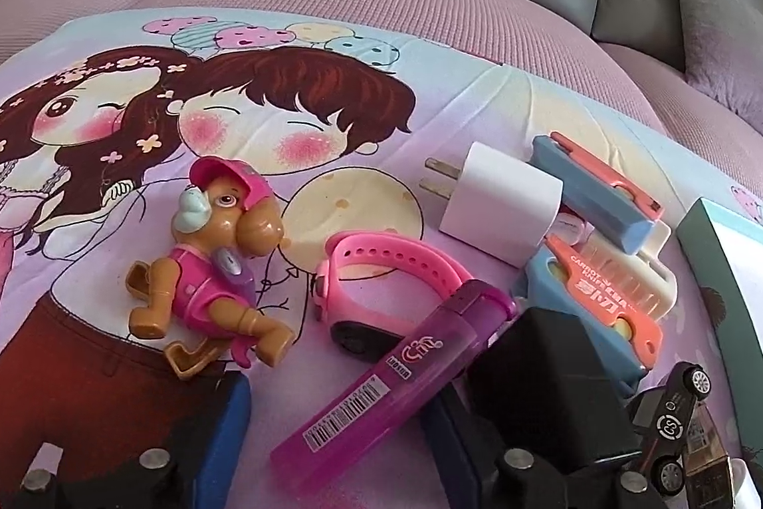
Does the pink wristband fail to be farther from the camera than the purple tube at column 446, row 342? No.
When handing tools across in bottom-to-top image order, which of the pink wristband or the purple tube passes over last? The pink wristband.
